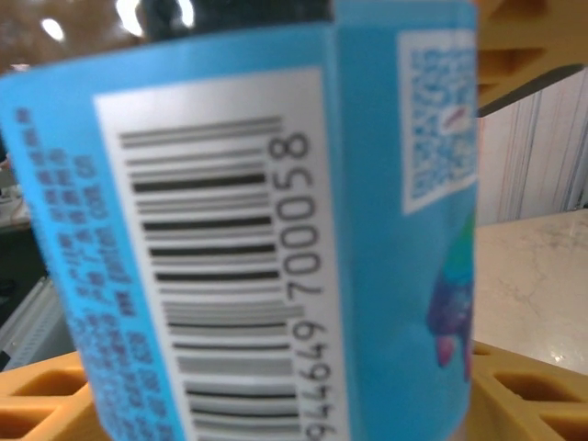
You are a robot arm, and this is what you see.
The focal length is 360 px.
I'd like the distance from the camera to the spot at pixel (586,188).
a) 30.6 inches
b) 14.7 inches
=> a
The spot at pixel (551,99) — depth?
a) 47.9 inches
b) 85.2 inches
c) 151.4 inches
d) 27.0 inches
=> d
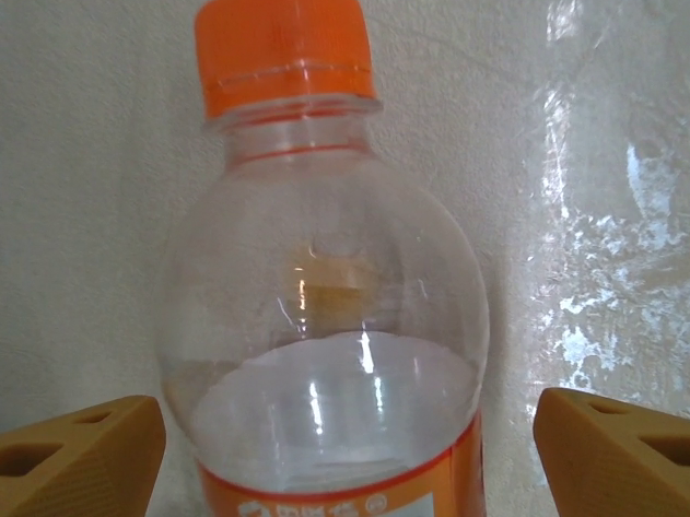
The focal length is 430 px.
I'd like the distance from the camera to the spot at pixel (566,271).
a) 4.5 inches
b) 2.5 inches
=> a
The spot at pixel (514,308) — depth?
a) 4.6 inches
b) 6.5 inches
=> a
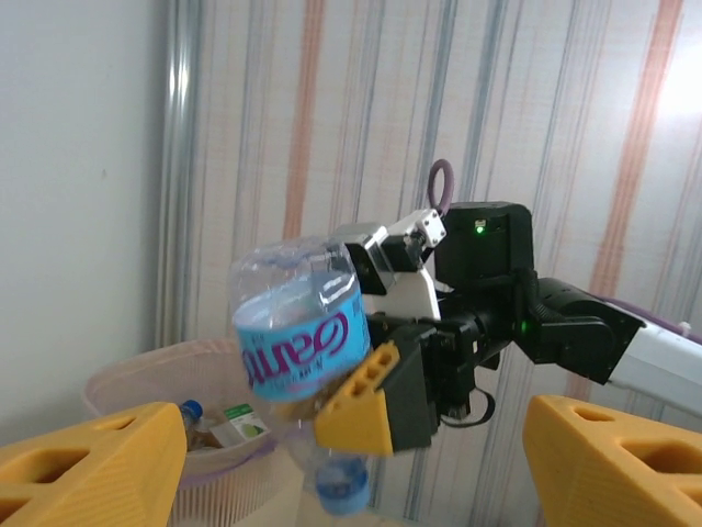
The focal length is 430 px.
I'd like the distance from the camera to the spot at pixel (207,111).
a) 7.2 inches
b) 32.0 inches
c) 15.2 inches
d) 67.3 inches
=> b
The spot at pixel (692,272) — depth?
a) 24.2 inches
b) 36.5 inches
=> a
